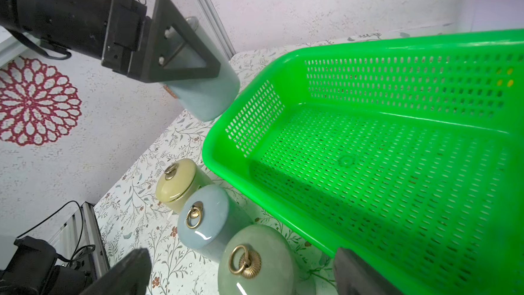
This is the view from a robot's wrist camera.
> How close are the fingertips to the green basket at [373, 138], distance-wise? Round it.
roughly 30 cm
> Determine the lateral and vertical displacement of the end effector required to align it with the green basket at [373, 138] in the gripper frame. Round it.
right 20 cm; down 4 cm
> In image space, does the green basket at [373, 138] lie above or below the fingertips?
above
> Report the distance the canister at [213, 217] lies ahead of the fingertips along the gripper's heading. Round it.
roughly 12 cm
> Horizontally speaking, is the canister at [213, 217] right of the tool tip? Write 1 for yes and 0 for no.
0
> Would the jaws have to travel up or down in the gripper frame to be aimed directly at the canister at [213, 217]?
down
